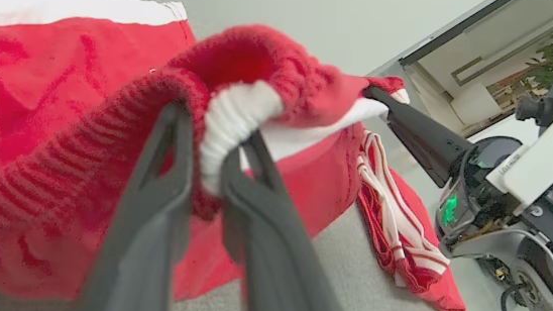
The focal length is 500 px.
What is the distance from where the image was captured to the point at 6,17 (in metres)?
0.212

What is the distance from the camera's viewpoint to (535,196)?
0.283m

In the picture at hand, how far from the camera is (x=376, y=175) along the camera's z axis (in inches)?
21.33

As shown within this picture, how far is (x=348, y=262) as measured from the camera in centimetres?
43.3

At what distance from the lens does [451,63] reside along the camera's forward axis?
450.1 cm

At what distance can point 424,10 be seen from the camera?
1.087 m

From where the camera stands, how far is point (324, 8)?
969 mm

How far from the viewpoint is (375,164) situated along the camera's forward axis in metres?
0.542

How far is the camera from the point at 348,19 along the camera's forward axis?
3.354ft
